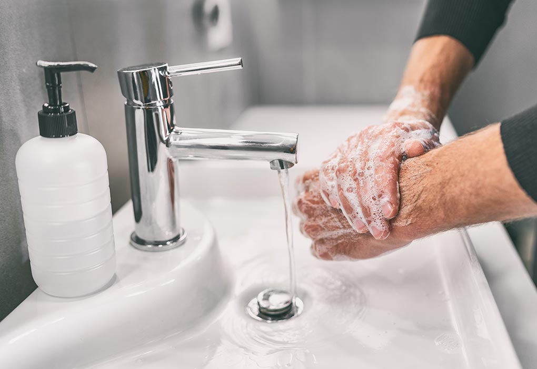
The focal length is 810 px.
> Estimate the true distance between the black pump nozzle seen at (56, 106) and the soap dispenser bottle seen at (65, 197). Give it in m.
About 0.070 m.
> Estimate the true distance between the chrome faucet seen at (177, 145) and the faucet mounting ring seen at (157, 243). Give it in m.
About 0.094 m.
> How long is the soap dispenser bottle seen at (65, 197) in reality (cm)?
About 18.2 cm.
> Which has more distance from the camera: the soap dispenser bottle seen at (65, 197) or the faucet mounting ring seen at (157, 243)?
The faucet mounting ring.
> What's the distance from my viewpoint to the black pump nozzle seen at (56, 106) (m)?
About 0.624 m.
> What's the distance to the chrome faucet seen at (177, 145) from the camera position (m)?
About 0.705 m.
